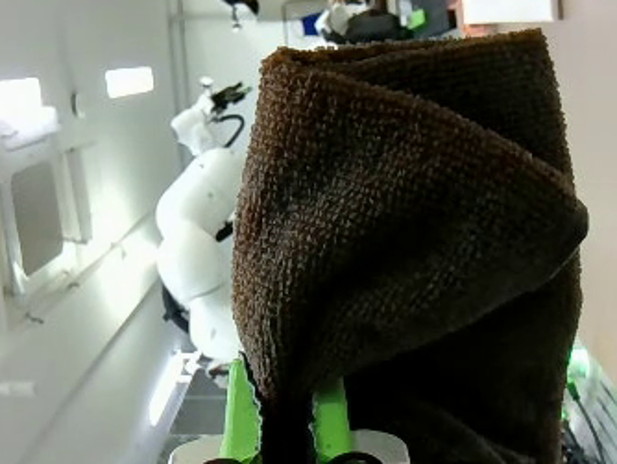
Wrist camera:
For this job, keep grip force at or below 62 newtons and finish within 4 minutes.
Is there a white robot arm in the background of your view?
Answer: Yes, there is.
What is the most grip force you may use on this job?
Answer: I may use up to 62 newtons of grip force.
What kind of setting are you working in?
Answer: I'm in a bright indoor room with pale walls and lights.
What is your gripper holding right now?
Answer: It is holding a dark brown cloth between its green fingers.
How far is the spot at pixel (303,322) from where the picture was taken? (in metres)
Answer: 0.14
